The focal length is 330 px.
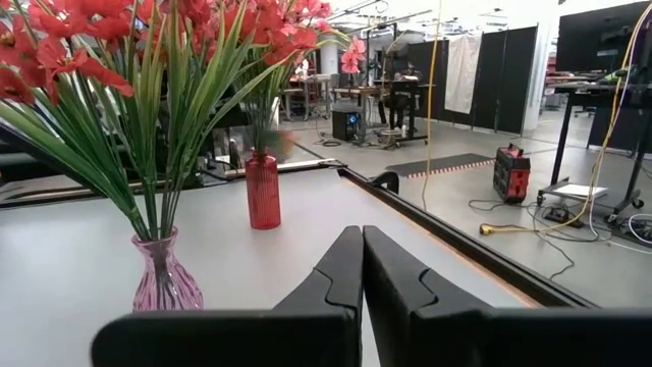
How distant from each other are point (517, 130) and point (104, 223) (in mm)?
6361

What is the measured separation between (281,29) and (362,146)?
16.518 feet

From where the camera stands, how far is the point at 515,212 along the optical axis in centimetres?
282.9

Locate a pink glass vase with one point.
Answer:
(163,280)

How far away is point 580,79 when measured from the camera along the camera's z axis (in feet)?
8.125

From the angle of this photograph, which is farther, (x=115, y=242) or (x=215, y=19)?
(x=115, y=242)

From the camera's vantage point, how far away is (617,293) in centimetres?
176.5

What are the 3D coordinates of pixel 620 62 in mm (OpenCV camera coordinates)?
(1967, -836, 2205)

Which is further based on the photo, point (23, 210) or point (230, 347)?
point (23, 210)

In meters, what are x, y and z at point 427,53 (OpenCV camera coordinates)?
(1.649, -2.265, 5.603)

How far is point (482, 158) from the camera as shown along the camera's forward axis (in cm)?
454.3

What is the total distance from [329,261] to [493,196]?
11.545 ft

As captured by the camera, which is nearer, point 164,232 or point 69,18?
point 69,18

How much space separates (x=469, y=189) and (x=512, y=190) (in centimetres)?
50.6

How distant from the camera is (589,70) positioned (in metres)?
2.334

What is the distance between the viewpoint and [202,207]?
0.633 m

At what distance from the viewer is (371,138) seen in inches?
224.91

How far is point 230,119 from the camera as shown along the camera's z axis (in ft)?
1.834
